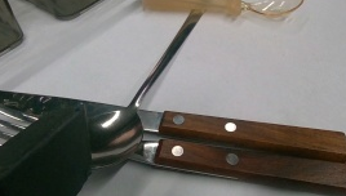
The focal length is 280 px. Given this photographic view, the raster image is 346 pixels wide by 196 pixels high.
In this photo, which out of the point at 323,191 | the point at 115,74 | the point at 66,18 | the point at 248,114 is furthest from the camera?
the point at 66,18

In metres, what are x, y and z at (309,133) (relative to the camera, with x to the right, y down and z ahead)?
(0.071, 0.018, 0.139)

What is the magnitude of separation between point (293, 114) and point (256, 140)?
4.2 centimetres

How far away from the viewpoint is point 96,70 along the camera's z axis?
7.38 inches

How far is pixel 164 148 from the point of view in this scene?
13.8cm

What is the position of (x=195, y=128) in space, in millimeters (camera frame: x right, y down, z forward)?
(12, 16, 145)

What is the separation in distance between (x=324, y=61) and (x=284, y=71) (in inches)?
1.39

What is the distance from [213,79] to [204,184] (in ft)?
0.236

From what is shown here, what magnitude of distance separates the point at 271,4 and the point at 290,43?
0.168 feet

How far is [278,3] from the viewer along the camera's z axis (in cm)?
24.0

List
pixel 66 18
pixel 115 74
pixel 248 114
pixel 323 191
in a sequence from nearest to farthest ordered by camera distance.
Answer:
pixel 323 191
pixel 248 114
pixel 115 74
pixel 66 18

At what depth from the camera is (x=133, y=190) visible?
0.136m

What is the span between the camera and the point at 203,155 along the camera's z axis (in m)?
0.136

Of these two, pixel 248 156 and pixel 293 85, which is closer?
pixel 248 156

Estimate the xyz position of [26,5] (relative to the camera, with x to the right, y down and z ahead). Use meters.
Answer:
(-0.115, -0.073, 0.231)

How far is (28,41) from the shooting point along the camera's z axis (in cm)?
20.5

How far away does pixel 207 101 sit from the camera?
17.1 cm

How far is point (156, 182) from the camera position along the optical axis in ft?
0.454

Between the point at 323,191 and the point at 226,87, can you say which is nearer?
the point at 323,191

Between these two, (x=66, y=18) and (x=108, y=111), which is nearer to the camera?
(x=108, y=111)

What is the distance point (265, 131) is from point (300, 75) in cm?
6.6

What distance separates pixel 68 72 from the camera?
0.609ft

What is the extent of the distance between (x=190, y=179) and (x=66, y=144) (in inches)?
3.11
